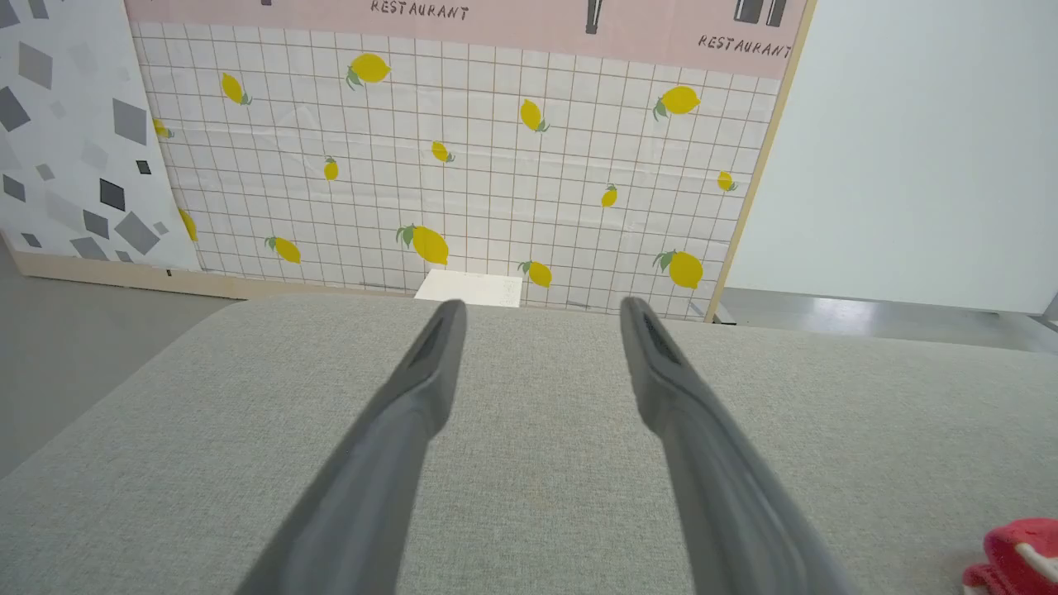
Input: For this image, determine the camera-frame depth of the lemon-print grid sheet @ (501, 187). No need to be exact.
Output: Roughly 86cm.
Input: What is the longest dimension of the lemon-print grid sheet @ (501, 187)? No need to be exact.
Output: I'd say 123cm.
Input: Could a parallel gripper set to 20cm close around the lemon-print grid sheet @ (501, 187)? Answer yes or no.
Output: No.
